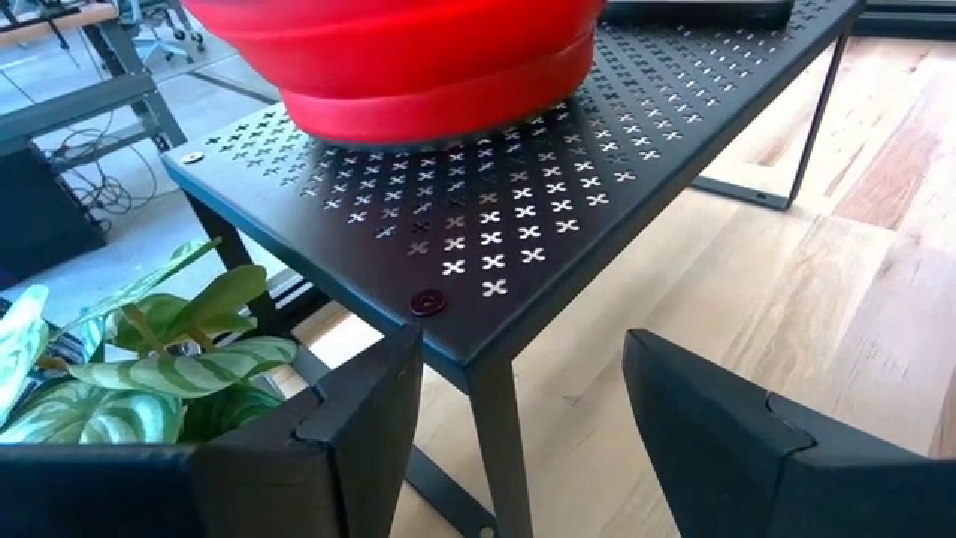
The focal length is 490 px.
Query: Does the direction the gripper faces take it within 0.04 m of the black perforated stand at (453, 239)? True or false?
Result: True
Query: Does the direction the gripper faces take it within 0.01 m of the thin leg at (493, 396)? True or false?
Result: False
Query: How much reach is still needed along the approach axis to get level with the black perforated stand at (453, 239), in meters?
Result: 0.051 m
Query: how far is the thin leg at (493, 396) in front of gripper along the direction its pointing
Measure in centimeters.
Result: 1.4 cm
